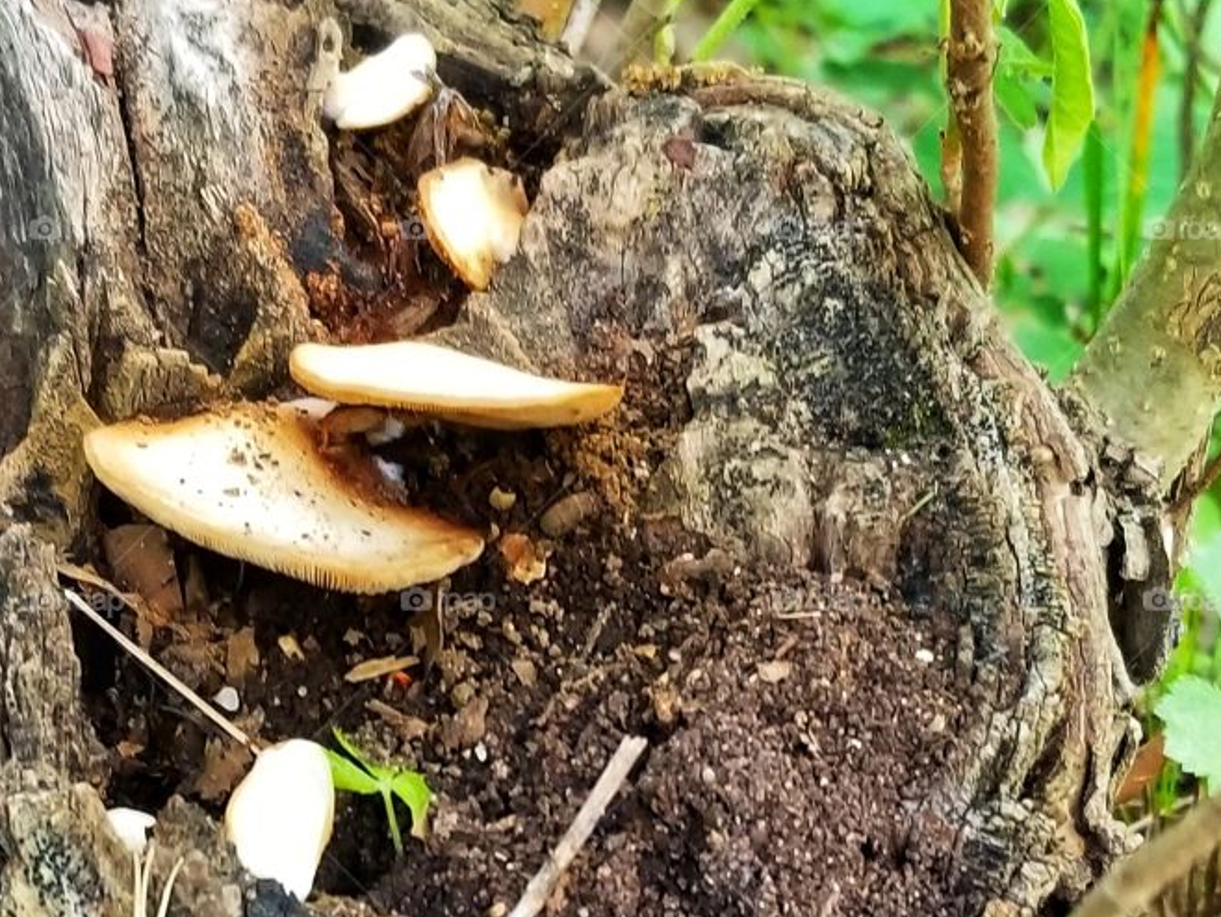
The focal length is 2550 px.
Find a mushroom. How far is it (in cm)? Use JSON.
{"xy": [277, 500], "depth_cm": 42.4}
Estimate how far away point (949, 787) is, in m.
0.396
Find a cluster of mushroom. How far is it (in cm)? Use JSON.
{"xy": [321, 466], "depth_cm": 43.4}
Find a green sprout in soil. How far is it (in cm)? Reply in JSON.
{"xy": [381, 786], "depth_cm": 39.2}
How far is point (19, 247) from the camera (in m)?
0.447
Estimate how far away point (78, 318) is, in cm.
44.5
